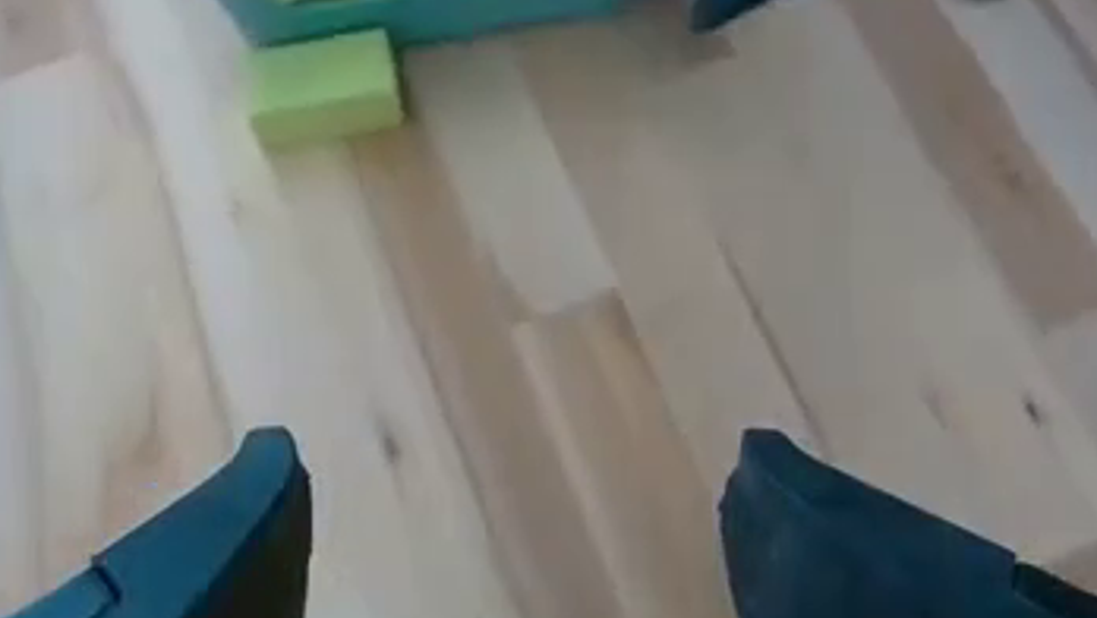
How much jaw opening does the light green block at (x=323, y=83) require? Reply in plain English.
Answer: My estimate is 3.7 centimetres.
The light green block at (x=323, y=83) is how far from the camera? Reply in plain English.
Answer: It's about 40.3 centimetres away.
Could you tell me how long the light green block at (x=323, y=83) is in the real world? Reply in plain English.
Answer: Looks like 5.8 centimetres.
